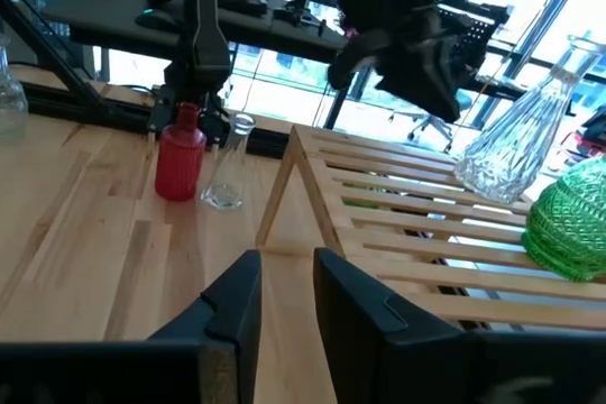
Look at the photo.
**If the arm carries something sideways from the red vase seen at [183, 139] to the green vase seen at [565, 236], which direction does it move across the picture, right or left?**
right

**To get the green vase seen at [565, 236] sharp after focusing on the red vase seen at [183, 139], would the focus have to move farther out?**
no

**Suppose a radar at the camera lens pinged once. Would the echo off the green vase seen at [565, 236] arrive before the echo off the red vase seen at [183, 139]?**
yes

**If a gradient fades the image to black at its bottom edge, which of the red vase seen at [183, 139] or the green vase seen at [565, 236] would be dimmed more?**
the green vase

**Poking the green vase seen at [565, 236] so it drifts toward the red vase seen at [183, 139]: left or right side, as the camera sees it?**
right

